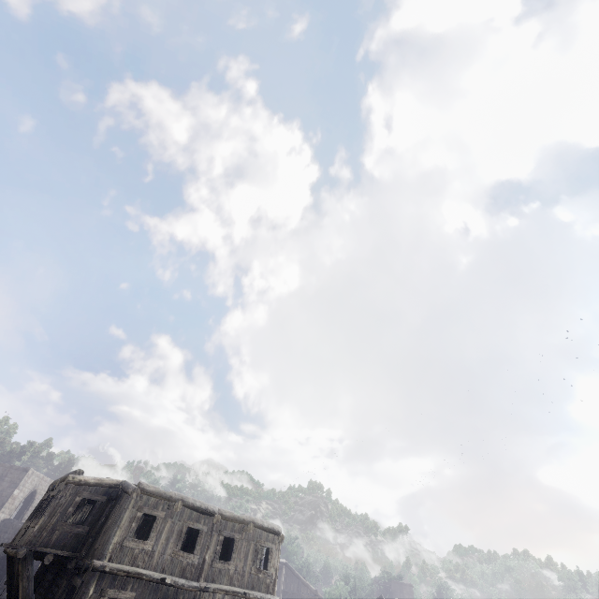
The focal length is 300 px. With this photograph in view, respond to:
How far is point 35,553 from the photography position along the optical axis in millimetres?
13938

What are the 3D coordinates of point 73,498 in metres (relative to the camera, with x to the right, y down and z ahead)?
(-10.48, 9.22, 13.88)

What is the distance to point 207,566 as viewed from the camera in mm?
14289

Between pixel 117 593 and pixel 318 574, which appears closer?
pixel 117 593

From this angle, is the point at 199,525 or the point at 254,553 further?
the point at 254,553

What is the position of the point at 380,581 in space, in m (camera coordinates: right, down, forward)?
(16.49, 57.47, 61.00)

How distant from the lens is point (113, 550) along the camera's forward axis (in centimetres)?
1230

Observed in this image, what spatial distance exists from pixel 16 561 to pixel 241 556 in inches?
416

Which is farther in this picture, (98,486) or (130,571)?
(98,486)

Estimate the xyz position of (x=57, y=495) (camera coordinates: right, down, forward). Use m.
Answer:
(-11.03, 8.94, 13.66)

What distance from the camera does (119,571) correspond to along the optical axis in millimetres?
12023

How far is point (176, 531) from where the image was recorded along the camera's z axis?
1413 centimetres

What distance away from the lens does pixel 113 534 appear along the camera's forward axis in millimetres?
12523

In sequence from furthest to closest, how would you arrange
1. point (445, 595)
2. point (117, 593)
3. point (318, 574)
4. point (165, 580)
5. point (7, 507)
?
point (445, 595) > point (318, 574) > point (7, 507) > point (165, 580) > point (117, 593)

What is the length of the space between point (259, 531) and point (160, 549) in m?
5.47

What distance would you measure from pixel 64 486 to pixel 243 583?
32.5ft

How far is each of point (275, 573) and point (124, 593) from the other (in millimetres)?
7778

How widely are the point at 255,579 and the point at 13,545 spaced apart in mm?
10790

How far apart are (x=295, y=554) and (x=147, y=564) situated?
75257 mm

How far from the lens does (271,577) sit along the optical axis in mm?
15992

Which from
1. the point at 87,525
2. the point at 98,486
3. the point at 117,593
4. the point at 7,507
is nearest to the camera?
the point at 117,593

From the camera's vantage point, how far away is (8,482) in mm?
32906

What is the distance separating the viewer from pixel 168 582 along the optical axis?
12508mm
